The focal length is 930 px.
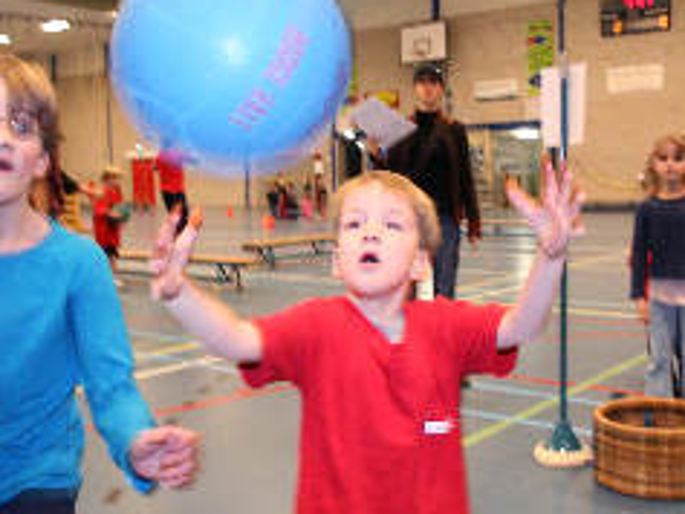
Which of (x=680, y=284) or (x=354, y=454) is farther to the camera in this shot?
(x=680, y=284)

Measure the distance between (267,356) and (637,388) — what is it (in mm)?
5087

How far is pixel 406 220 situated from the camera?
2013mm

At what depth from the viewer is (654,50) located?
24463 mm

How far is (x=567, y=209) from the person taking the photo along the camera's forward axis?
2.02 metres

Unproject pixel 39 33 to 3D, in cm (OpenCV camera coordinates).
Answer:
(-1081, -789, 3327)

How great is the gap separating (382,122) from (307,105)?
1.88 metres

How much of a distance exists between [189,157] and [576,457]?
11.2 ft

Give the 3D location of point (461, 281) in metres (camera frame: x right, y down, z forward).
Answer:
(1.50, 0.33, 11.94)

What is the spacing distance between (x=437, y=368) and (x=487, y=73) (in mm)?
26280

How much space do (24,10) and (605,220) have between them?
753 inches

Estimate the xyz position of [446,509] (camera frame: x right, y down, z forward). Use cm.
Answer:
(22, 55, 200)

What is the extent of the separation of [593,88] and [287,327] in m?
24.8

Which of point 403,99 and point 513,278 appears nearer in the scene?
point 513,278

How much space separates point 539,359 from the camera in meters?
7.39

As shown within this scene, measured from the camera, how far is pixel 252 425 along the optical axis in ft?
18.4

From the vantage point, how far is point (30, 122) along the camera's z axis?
201 centimetres

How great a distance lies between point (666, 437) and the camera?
13.8 feet

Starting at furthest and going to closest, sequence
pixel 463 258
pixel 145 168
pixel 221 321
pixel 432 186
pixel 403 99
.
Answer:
pixel 145 168 > pixel 403 99 > pixel 463 258 > pixel 432 186 > pixel 221 321

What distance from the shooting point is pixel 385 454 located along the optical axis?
6.41 feet

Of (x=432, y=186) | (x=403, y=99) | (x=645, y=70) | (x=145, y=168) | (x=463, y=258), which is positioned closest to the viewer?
(x=432, y=186)

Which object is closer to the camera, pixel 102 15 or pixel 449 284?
pixel 449 284

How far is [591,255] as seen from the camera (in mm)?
14950
